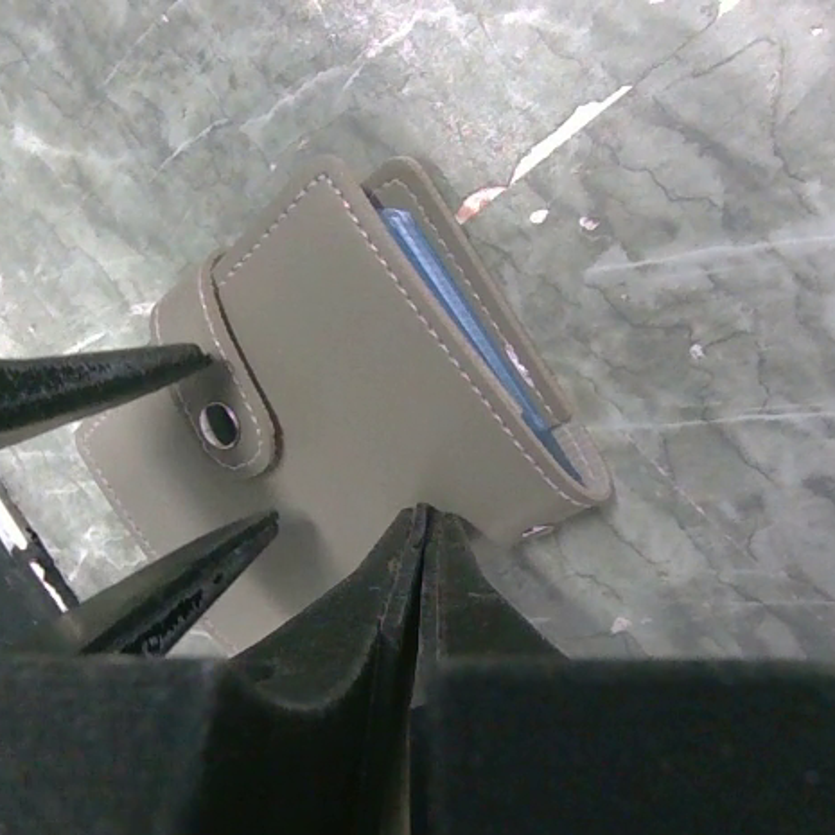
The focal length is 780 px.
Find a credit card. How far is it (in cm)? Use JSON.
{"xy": [397, 219], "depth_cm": 13.7}
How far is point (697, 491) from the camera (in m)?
0.141
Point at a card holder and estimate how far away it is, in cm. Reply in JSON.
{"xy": [351, 421], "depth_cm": 14.3}
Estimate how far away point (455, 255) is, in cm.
14.5
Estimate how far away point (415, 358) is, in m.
0.133
